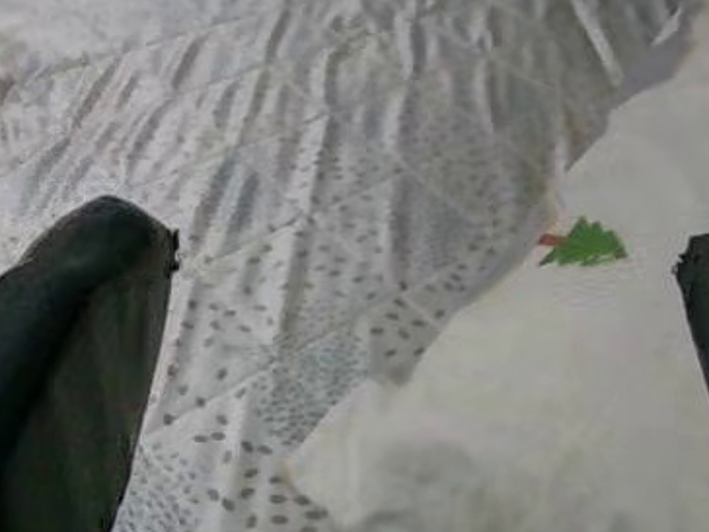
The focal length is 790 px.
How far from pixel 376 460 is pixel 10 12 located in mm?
638

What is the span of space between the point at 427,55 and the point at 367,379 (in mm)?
391

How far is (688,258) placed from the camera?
0.106 metres

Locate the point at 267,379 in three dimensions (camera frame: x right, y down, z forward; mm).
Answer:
(-53, 69, 496)

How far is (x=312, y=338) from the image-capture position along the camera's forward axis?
0.520 m

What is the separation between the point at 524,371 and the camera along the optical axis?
0.374 meters

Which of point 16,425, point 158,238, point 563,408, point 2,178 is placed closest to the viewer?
point 16,425

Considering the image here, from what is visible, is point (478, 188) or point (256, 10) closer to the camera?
point (478, 188)

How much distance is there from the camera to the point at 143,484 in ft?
1.461

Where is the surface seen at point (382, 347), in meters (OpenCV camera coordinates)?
(0.018, 0.052, 0.516)

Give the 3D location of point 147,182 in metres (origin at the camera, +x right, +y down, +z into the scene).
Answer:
(-0.162, -0.066, 0.620)

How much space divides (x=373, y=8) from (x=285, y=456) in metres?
0.534

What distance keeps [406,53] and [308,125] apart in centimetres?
15.4

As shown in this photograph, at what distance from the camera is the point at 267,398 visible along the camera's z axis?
1.597ft

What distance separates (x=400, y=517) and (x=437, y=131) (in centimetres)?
37.8

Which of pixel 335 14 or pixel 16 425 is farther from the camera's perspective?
pixel 335 14

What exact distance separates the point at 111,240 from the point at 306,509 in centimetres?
37.7

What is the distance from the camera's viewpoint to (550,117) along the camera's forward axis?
2.320 ft

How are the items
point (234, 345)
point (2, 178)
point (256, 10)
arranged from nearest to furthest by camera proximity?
point (234, 345), point (2, 178), point (256, 10)

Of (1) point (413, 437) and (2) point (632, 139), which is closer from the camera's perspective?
(1) point (413, 437)

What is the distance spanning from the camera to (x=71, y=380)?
0.070 metres

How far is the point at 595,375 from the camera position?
0.356 metres

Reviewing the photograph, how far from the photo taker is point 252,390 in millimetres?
490
